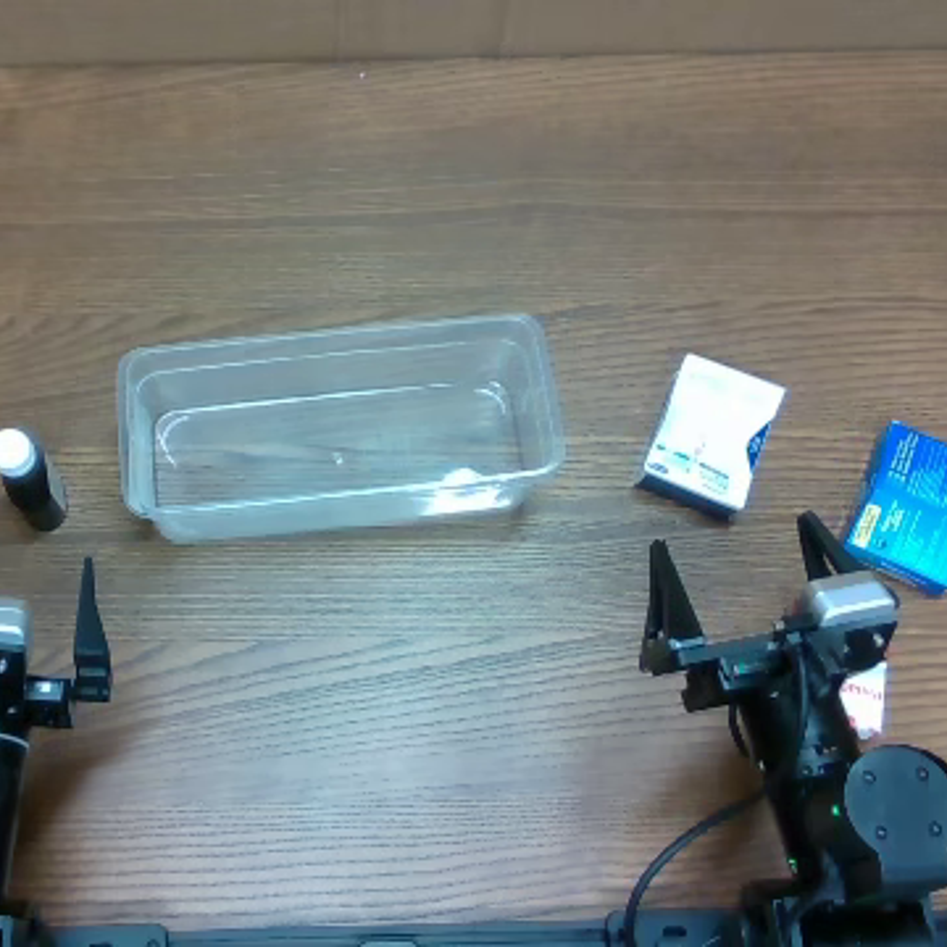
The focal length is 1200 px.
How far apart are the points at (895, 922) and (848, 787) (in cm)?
11.0
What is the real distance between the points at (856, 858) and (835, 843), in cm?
1.3
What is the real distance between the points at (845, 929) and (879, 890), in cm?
7.2
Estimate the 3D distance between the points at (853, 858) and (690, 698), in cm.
13.7
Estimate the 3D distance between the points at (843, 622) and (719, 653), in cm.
10.1
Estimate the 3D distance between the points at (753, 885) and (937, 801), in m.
0.158
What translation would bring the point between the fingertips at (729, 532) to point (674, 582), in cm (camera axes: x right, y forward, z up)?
-4.4, -3.3, -2.8
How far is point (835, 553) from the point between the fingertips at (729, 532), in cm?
6.2
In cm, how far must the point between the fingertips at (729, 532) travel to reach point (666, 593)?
7.1
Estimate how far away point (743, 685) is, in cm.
68.3
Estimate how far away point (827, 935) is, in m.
0.636
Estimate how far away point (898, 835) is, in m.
0.582
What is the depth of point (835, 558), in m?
0.719
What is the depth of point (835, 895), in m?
0.618
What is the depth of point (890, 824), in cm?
58.3
